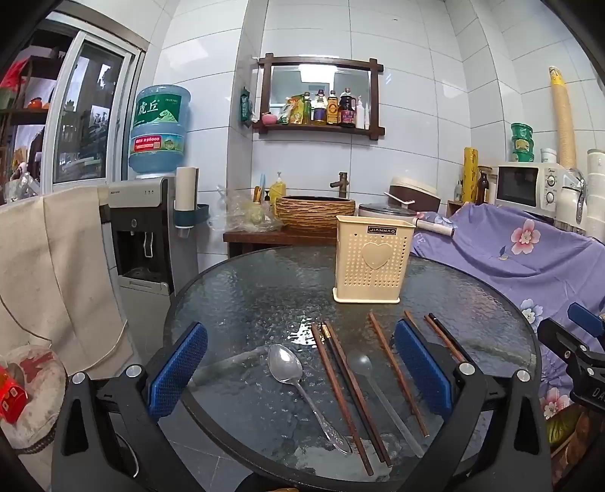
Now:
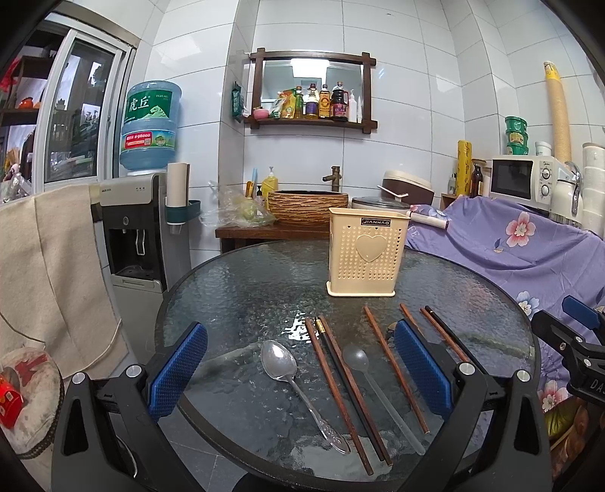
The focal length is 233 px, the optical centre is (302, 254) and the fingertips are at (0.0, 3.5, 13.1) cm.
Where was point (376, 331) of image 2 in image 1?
[380, 337]
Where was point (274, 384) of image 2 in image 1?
[280, 387]
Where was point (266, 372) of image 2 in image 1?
[272, 375]
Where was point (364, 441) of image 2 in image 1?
[365, 443]
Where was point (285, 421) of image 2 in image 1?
[289, 422]
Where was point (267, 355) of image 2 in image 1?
[274, 359]
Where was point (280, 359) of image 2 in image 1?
[287, 363]
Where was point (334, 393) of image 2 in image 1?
[338, 396]
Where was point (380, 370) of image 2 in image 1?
[384, 375]
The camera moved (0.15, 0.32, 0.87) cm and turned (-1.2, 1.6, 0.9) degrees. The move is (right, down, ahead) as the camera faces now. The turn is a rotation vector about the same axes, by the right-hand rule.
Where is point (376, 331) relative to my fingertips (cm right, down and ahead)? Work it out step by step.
Match in image 1: (380, 337)
Lens distortion: small
With the camera's turn undone = (380, 337) rotated by (1.2, -1.6, -0.9) degrees = (374, 330)
Disparity in x = 374 - 376 = -2 px, too small to triangulate
Depth: about 31.4 cm
Right of the camera: about 10.9 cm
Down from the camera: about 11.2 cm
Offset = (right, down, depth) - fingertips = (10.9, 11.2, 31.4) - (0.0, 3.5, 13.1) = (10.9, 7.7, 18.3) cm
Is that point where the fingertips would close? no
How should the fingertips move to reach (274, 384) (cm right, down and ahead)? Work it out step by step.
Match in image 1: (280, 387)
Lens distortion: too large to triangulate
Depth: about 22.6 cm
Right of the camera: about -3.1 cm
Down from the camera: about 14.3 cm
Offset = (right, down, depth) - fingertips = (-3.1, 14.3, 22.6) - (0.0, 3.5, 13.1) = (-3.1, 10.8, 9.5) cm
Is that point where the fingertips would close? no
